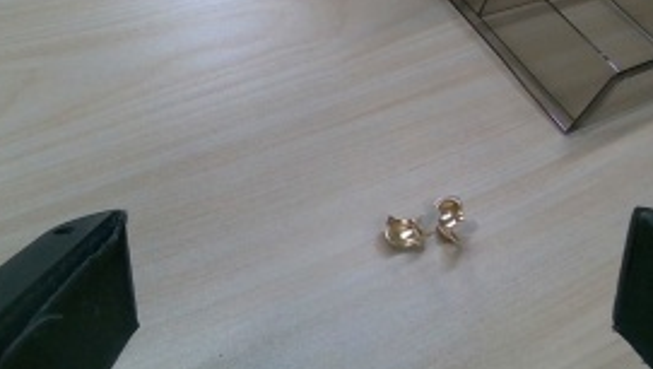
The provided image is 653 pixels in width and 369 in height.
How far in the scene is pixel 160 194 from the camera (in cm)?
15.9

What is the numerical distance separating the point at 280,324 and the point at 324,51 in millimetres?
109

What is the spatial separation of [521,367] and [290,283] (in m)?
0.067

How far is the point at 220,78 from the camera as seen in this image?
189 millimetres

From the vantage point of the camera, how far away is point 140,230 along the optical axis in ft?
0.497

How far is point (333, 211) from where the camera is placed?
0.533 ft

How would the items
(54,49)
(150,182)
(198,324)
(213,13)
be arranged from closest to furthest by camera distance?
(198,324) → (150,182) → (54,49) → (213,13)

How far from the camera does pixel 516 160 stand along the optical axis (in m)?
0.183

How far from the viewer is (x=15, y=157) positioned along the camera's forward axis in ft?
0.524

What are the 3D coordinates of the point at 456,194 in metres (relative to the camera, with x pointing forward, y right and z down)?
(0.171, 0.042, 0.003)

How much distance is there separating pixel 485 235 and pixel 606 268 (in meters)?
0.038

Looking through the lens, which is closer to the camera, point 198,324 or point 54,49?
point 198,324

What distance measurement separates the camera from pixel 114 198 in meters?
0.156

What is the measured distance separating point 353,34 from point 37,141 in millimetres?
121

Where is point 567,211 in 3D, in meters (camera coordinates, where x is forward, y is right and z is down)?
(0.172, 0.079, 0.009)

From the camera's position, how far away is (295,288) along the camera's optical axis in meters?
0.146

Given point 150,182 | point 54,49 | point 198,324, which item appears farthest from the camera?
point 54,49

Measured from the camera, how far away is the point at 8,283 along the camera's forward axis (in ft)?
0.213

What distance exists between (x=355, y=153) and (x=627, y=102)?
0.382ft

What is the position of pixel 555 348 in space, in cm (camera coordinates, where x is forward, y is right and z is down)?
(14.5, 6.4, 4.6)

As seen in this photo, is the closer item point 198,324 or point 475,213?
point 198,324

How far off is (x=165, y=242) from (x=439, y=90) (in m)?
0.114

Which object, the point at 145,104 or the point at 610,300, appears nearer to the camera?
the point at 610,300
